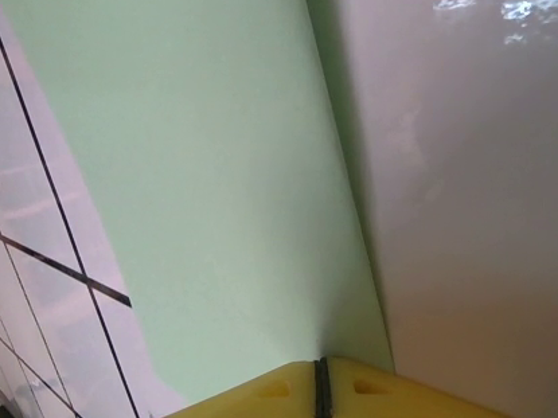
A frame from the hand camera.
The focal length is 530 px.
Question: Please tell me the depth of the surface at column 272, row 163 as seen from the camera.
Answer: 0.085m

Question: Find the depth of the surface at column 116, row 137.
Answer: 0.122m

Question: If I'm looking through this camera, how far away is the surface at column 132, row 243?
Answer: 0.140m

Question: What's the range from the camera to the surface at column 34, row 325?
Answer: 0.280m

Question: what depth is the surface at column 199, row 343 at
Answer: 0.132m

